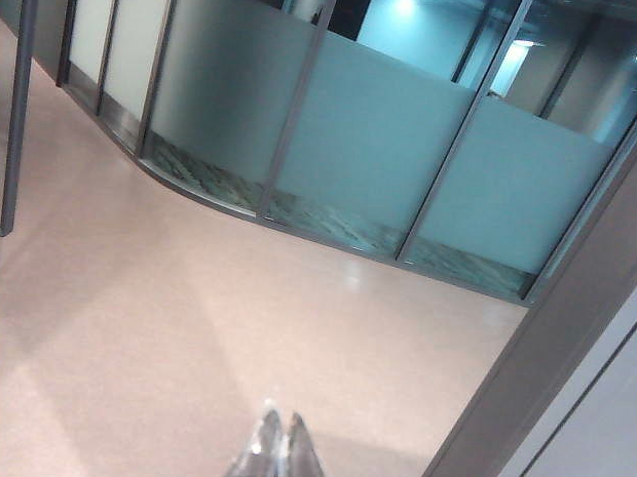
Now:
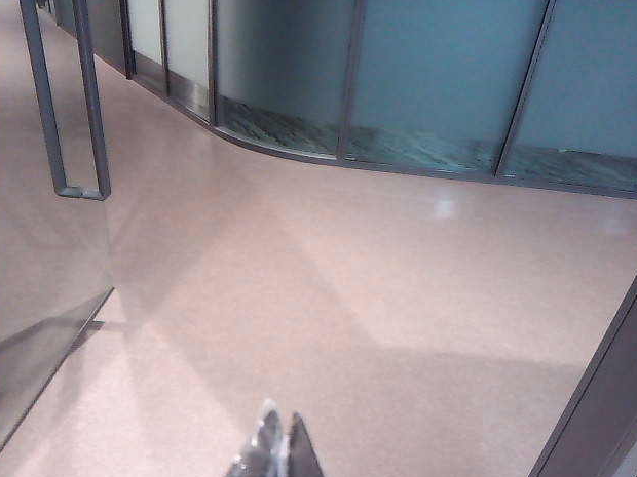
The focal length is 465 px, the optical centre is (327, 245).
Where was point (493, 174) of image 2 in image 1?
[395, 259]
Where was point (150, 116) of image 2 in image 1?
[73, 131]
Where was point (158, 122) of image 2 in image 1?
[80, 140]
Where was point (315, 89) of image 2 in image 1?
[248, 147]
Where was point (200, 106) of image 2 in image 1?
[128, 132]
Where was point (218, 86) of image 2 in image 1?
[151, 121]
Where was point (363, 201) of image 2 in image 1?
[272, 263]
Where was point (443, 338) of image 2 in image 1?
[318, 417]
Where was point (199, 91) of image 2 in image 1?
[130, 118]
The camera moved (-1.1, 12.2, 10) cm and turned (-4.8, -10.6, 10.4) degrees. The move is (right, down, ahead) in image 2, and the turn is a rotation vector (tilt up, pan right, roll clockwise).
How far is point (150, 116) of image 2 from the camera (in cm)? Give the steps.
In image 1: (73, 131)
Lens distortion: small
With the camera's turn undone = (73, 131) rotated by (4.8, 10.6, -10.4) degrees = (153, 138)
Shift in y = 138 - 116 = 22 px
Pixels from centre = 138 - 245 = -107 px
Depth = (focal length * move down - pixels from centre * move ahead) / shift = (465 * 12.2 - (-107) * 10) / 22 = (5673 - (-1070)) / 22 = 6743 / 22 = 306.5 cm
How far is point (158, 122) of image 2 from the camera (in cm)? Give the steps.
In image 1: (80, 140)
Lens distortion: small
With the camera's turn undone = (80, 140) rotated by (4.8, 10.6, -10.4) degrees = (161, 145)
Shift in y = 145 - 122 = 23 px
Pixels from centre = 145 - 245 = -100 px
Depth = (focal length * move down - pixels from centre * move ahead) / shift = (465 * 12.2 - (-100) * 10) / 23 = (5673 - (-1000)) / 23 = 6673 / 23 = 290.1 cm
